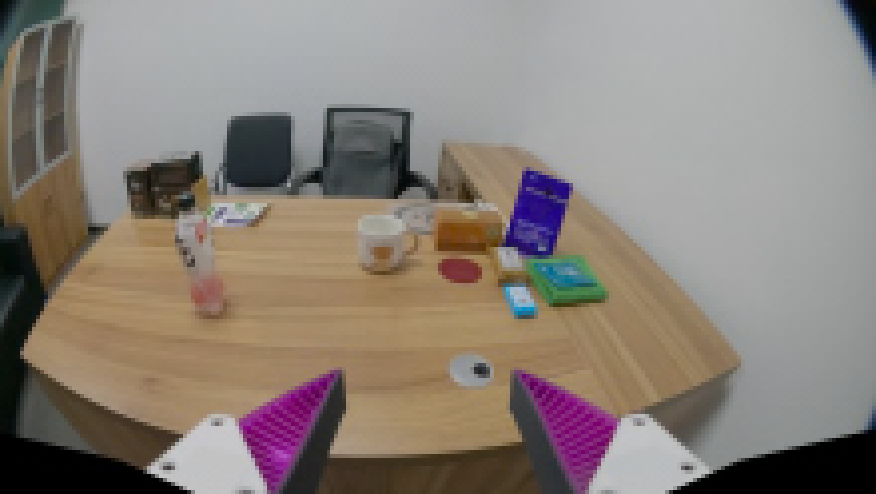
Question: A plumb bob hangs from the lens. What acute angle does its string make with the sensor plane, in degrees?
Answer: 30

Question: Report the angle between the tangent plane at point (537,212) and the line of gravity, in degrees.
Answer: 10

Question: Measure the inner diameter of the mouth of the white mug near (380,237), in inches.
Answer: 3.2

